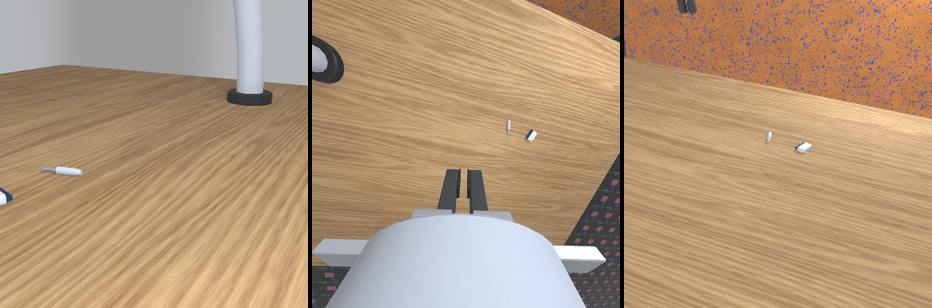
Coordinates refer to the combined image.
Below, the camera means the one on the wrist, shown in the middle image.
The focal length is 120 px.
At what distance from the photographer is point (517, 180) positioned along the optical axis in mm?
449

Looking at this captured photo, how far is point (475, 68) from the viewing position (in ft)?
1.06

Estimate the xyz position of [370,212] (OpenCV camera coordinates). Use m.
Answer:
(-0.340, 0.207, 0.418)

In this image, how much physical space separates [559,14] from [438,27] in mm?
600

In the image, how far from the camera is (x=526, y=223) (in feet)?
1.72

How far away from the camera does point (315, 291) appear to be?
1.41 meters

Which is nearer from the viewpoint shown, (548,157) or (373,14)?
(373,14)

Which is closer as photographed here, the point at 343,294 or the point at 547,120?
the point at 343,294

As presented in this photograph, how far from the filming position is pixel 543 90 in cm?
36.1

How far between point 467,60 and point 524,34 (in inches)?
6.49

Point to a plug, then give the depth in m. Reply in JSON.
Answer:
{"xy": [508, 126], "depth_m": 0.374}

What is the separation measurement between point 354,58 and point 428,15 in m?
0.21

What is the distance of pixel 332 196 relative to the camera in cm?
38.5

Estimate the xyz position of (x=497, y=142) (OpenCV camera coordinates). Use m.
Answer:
(0.106, -0.040, 0.394)

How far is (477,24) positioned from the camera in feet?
0.96

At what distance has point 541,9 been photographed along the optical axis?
0.987ft

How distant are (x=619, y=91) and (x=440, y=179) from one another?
66.8cm
